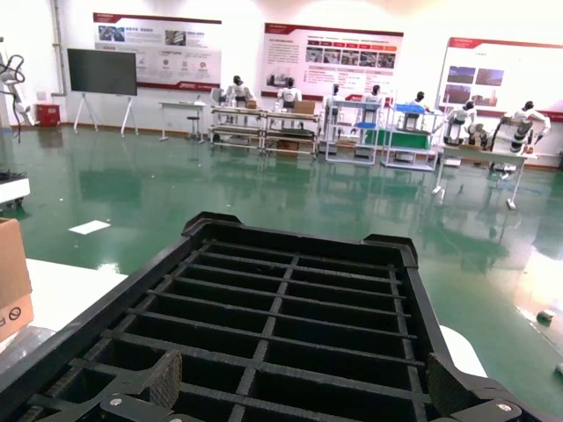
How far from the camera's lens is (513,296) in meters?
2.382

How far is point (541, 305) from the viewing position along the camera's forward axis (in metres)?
2.300

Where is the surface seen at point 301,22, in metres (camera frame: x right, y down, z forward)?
(0.332, -3.531, 6.332)

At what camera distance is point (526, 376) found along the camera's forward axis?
1.666 metres

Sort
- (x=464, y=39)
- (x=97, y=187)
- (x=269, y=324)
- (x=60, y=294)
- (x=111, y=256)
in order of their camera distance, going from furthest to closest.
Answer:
(x=464, y=39), (x=97, y=187), (x=111, y=256), (x=60, y=294), (x=269, y=324)

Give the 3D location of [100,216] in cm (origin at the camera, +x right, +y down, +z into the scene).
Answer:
(-158.3, 3.1, 297.0)

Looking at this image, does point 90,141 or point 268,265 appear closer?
point 268,265

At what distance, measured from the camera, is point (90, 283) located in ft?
2.110

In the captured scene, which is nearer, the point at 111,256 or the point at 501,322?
the point at 501,322

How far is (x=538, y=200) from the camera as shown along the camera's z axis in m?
4.907

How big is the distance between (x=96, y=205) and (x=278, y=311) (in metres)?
3.328

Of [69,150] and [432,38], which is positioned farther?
[432,38]

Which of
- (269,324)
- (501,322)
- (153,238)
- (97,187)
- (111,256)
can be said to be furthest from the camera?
(97,187)

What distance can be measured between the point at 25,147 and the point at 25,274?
6.210 m

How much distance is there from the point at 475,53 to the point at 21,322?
720.8 centimetres

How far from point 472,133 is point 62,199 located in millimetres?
5128

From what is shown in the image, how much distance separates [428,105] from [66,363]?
7075 mm

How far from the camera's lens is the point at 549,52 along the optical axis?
5770mm

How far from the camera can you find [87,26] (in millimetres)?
6705

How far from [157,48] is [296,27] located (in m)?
2.727

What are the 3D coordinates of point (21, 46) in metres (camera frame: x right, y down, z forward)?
(-4.733, -3.023, 6.165)

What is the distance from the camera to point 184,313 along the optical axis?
15.46 inches

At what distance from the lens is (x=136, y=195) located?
360.6cm
